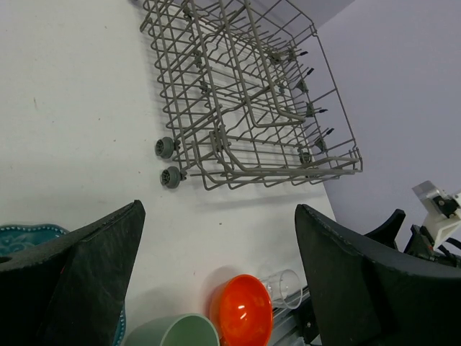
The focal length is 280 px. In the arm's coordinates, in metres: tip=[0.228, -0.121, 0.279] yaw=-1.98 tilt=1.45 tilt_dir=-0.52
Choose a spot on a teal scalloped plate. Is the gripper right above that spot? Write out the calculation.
Teal scalloped plate: pixel (16, 237)
Going straight down, the gripper lands at: (65, 273)
Error right in the image: about -0.060 m
Error up in the image: about 0.025 m
Image right, in the arm's axes = (cos(yaw), sin(yaw)) = (cos(-1.98), sin(-1.98)) = (-0.398, -0.917)
Image up, in the arm's axes = (-sin(yaw), cos(yaw)) = (0.917, -0.398)
Move = error right * image right + error up * image up = -0.060 * (-0.398, -0.917) + 0.025 * (0.917, -0.398) = (0.047, 0.045) m
Target = tip + move = (0.228, -0.121) + (0.047, 0.045) = (0.275, -0.076) m
Distance to move = sqrt(0.047^2 + 0.045^2) = 0.065 m
Lined up (within 0.02 m)? 0.065 >= 0.02, so no
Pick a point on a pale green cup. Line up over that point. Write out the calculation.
Pale green cup: pixel (191, 329)
Going straight down, the gripper lands at: (65, 273)
Error right in the image: about 0.127 m
Error up in the image: about -0.054 m
Image right, in the arm's axes = (cos(yaw), sin(yaw)) = (cos(-1.98), sin(-1.98)) = (-0.398, -0.917)
Image up, in the arm's axes = (-sin(yaw), cos(yaw)) = (0.917, -0.398)
Move = error right * image right + error up * image up = 0.127 * (-0.398, -0.917) + (-0.054) * (0.917, -0.398) = (-0.100, -0.095) m
Target = tip + move = (0.228, -0.121) + (-0.100, -0.095) = (0.128, -0.216) m
Distance to move = sqrt((-0.100)^2 + (-0.095)^2) = 0.138 m
Lined up already (within 0.02 m)? 0.138 >= 0.02, so no
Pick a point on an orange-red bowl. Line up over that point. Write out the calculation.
Orange-red bowl: pixel (240, 308)
Going straight down, the gripper lands at: (65, 273)
Error right in the image: about 0.271 m
Error up in the image: about -0.019 m
Image right, in the arm's axes = (cos(yaw), sin(yaw)) = (cos(-1.98), sin(-1.98)) = (-0.398, -0.917)
Image up, in the arm's axes = (-sin(yaw), cos(yaw)) = (0.917, -0.398)
Move = error right * image right + error up * image up = 0.271 * (-0.398, -0.917) + (-0.019) * (0.917, -0.398) = (-0.125, -0.241) m
Target = tip + move = (0.228, -0.121) + (-0.125, -0.241) = (0.103, -0.362) m
Distance to move = sqrt((-0.125)^2 + (-0.241)^2) = 0.271 m
Lined up already (within 0.02 m)? 0.271 >= 0.02, so no
